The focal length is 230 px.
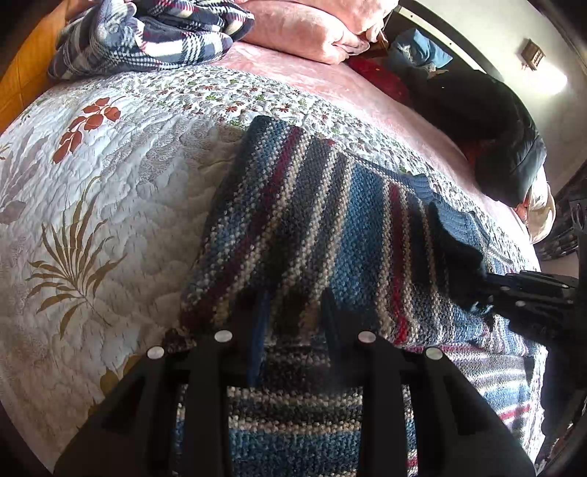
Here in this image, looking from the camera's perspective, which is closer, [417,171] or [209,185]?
[209,185]

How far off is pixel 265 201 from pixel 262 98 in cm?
17.9

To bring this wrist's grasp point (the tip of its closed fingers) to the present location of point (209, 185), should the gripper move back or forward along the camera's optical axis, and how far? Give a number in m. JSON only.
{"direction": "forward", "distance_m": 0.028}

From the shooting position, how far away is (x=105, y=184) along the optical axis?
124mm

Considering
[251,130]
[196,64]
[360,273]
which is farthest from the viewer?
[196,64]

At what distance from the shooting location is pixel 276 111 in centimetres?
22.7

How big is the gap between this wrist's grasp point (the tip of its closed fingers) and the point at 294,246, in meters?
0.032

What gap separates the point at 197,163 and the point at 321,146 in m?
0.105

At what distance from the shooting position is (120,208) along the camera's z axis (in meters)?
0.123

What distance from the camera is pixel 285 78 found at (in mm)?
313

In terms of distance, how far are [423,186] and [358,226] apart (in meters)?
0.152

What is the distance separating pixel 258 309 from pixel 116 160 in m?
0.169

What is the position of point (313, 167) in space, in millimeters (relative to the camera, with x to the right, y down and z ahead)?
(14, -56, 166)

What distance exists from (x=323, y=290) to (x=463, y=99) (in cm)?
78.7

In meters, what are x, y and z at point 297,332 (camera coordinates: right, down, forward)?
(0.001, 0.048, 0.112)

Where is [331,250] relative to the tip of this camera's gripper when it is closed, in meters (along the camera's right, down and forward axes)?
(0.023, -0.029, 0.009)

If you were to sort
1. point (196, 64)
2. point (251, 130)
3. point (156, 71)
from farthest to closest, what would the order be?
point (196, 64) → point (156, 71) → point (251, 130)

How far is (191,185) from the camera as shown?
0.153 m

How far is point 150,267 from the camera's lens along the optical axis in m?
0.116

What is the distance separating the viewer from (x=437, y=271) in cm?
15.7

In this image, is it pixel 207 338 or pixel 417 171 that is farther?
pixel 417 171

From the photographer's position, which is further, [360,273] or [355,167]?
[355,167]

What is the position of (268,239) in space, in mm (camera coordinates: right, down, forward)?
(-15, -1, 129)

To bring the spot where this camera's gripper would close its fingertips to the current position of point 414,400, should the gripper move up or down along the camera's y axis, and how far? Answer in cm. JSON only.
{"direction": "down", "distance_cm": 1.9}

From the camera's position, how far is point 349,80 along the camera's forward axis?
44.0 cm

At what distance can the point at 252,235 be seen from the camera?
0.126 metres

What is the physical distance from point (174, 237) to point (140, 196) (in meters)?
0.045
